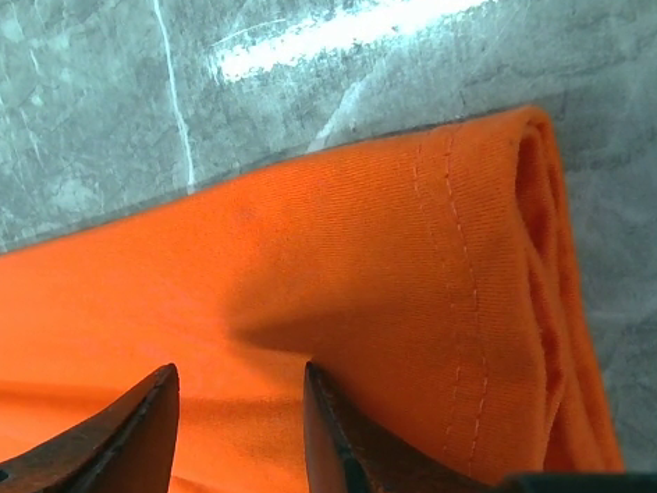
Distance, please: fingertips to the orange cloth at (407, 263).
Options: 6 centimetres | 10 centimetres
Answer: 6 centimetres
